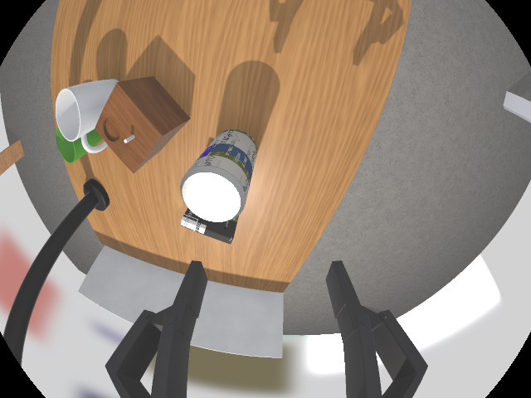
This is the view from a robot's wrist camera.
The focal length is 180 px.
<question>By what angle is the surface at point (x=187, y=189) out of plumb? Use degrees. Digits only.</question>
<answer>90</answer>
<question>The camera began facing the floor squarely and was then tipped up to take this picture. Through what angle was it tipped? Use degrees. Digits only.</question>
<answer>37</answer>
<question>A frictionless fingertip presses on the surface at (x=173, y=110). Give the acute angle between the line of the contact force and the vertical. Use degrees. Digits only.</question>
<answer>90</answer>
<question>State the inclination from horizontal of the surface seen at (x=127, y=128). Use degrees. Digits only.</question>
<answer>0</answer>
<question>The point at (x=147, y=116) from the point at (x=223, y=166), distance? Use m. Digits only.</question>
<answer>0.113</answer>
